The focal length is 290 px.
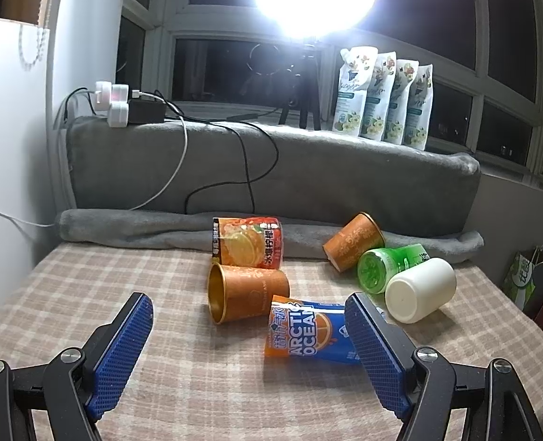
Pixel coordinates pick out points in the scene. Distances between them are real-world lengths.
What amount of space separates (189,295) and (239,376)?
5.62 inches

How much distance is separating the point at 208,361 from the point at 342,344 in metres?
0.14

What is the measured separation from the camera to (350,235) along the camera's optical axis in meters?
0.43

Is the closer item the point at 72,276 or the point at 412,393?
the point at 412,393

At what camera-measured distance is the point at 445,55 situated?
3.643 ft

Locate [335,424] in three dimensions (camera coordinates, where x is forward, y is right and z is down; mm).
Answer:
(214, 62, 186)

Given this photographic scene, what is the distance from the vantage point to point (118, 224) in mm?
432

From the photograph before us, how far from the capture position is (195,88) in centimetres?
113.4

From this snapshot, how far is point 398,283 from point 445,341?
0.11 metres

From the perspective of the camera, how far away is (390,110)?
64.2 centimetres

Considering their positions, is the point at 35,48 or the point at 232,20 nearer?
the point at 35,48

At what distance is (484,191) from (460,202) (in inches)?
3.33

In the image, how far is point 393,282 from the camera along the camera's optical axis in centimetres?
35.9

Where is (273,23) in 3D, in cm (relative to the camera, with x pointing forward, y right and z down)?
(99.8, 2.4, -80.6)

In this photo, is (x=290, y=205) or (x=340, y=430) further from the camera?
(x=290, y=205)

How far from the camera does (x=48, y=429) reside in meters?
0.14

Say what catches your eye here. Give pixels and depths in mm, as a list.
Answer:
- orange-gold cup [354, 241]: 429 mm
- green cup [385, 268]: 381 mm
- orange-print cup [250, 243]: 385 mm
- grey cushion [278, 173]: 480 mm
- checked cloth [160, 400]: 214 mm
- white cup [420, 289]: 326 mm

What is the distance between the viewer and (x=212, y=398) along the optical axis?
22.9 cm
